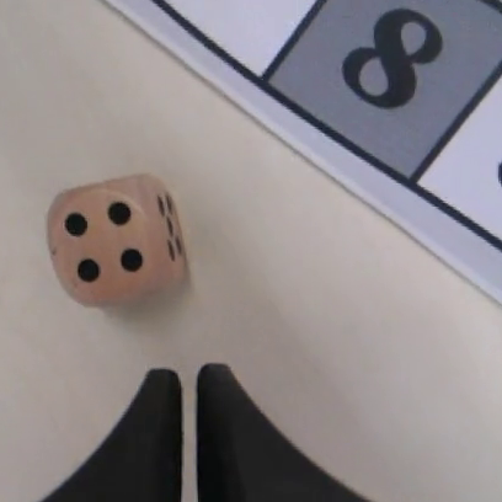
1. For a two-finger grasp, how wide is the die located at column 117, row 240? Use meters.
0.036 meters
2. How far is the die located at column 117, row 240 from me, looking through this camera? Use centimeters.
15.5 centimeters
